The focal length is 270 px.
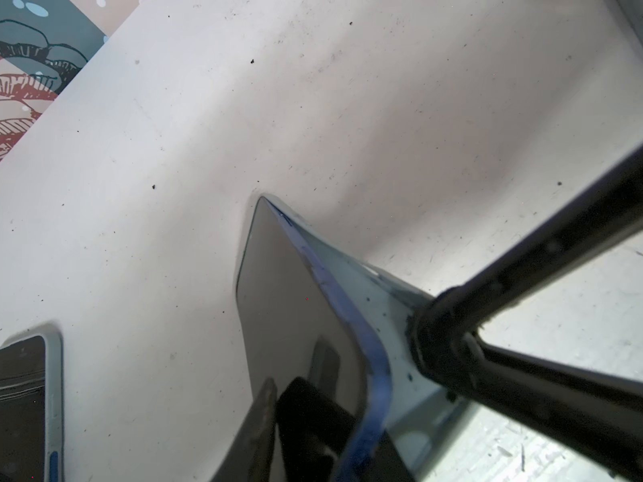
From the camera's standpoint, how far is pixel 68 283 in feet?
0.779

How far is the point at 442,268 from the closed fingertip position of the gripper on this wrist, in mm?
117

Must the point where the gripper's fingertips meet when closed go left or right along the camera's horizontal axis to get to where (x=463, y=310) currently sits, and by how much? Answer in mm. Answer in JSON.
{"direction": "right", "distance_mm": 42}

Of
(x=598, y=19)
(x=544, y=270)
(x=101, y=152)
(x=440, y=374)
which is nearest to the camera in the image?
(x=544, y=270)

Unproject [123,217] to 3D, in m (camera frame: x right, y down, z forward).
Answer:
(-0.180, -0.020, 0.238)

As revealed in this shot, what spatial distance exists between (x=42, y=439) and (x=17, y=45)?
1.151 ft

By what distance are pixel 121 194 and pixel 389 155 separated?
0.792 ft

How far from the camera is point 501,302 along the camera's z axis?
0.066 meters

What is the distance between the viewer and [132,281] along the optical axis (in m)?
0.223

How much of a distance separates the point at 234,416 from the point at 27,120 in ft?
1.295

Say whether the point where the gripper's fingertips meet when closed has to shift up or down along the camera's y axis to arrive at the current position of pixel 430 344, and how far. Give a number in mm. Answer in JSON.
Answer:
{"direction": "up", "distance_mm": 20}

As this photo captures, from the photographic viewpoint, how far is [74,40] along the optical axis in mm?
289

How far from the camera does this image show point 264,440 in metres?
0.067

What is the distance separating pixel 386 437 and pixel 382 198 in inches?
5.67

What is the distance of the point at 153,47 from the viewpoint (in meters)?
0.274

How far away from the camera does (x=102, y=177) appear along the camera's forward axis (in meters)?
0.254

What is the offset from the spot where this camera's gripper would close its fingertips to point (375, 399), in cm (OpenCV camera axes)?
(1.6, -1.9, -3.9)

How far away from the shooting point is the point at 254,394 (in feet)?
0.576

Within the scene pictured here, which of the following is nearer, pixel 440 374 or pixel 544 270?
pixel 544 270

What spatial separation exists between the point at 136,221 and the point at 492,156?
283mm

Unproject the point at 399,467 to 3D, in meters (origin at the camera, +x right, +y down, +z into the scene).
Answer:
(0.017, 0.047, 0.061)

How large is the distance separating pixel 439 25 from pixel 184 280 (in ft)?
0.888

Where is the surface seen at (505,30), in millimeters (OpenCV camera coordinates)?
(130, -139, 195)

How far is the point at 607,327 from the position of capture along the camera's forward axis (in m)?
0.152

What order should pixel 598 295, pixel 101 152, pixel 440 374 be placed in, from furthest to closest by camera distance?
1. pixel 101 152
2. pixel 598 295
3. pixel 440 374

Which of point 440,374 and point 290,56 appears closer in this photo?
point 440,374
